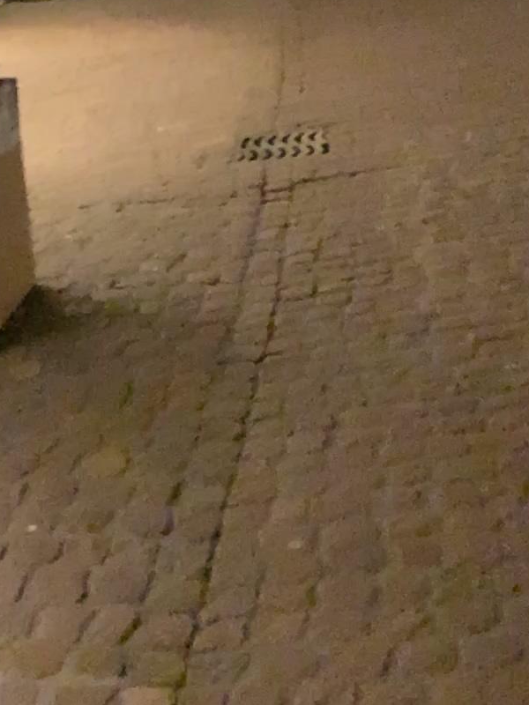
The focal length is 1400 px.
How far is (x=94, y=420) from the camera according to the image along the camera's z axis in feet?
10.5

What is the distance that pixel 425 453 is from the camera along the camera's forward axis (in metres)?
2.86

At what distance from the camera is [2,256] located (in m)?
3.62

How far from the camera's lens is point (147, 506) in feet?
9.20

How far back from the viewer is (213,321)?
3.71 meters

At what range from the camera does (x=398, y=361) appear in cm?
330

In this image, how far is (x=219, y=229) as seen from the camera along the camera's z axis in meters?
4.46

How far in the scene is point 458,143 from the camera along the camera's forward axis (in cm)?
502
